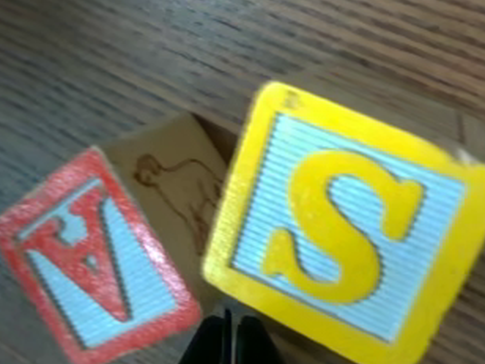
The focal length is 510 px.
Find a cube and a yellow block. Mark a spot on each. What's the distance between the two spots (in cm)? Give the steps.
Cube: at (99, 238), depth ≈ 7.5 cm
Yellow block: at (366, 200), depth ≈ 5.9 cm
Difference across the image ≈ 3.6 cm
Depth difference = 7.5 - 5.9 = 1.6 cm
Distance = √(difference across the image² + depth difference²) = √(3.6² + 1.6²) = 3.9 cm
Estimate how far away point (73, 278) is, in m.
0.079
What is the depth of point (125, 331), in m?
0.078
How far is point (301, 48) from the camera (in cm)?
8.7
